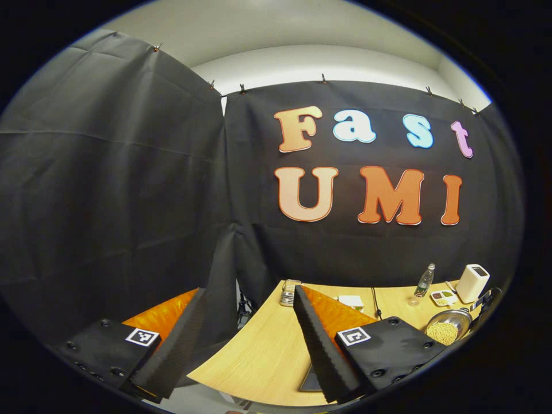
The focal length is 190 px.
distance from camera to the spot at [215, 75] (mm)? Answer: About 921 millimeters.
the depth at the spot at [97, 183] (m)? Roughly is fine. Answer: About 0.33 meters.
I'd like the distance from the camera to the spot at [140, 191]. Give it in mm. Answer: Estimated at 480 millimeters.
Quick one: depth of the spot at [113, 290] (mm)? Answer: 337 millimeters or so.
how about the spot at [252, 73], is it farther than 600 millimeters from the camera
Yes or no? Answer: Yes
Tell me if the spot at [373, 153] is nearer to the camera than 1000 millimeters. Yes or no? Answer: Yes
